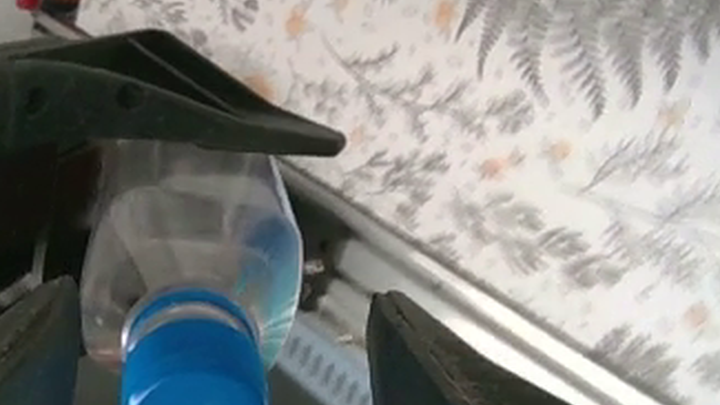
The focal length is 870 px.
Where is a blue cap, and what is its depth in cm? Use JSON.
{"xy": [191, 377], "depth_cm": 17.2}
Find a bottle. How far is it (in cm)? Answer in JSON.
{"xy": [191, 282], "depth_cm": 20.2}
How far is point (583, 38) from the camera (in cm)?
45.6
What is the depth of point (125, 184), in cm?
24.6
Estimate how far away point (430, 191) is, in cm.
52.7
